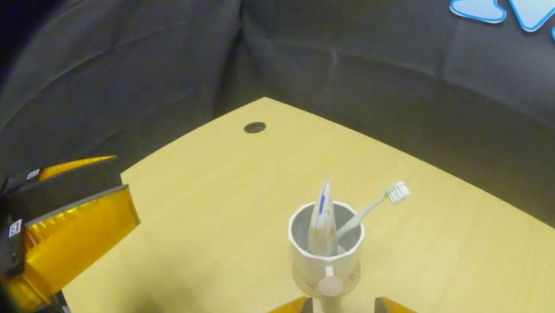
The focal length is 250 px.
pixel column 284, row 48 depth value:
72.0 cm
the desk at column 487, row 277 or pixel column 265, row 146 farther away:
pixel column 265, row 146
